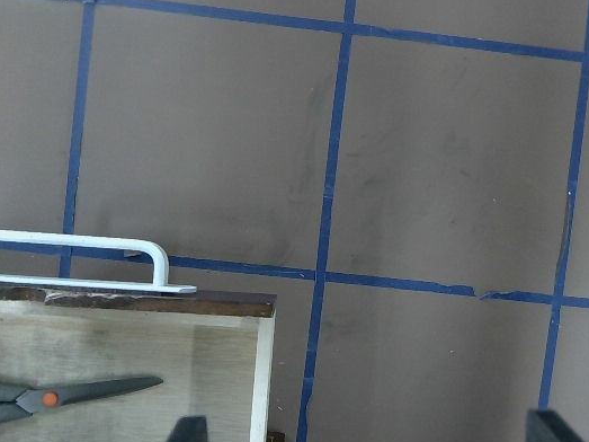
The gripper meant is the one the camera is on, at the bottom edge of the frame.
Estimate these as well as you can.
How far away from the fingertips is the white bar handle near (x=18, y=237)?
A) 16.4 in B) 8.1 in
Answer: A) 16.4 in
